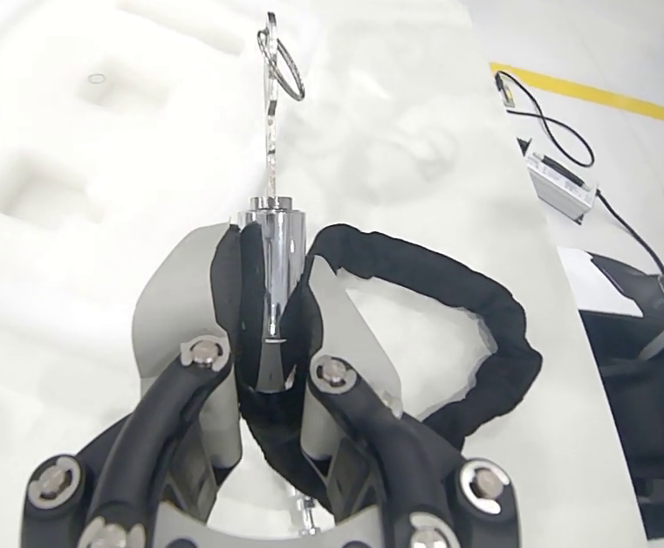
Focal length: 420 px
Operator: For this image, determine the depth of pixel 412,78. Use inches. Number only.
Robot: 16.5
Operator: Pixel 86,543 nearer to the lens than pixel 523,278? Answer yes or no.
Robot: Yes
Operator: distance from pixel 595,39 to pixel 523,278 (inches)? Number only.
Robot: 93.8
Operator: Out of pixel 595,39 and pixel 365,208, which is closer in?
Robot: pixel 365,208
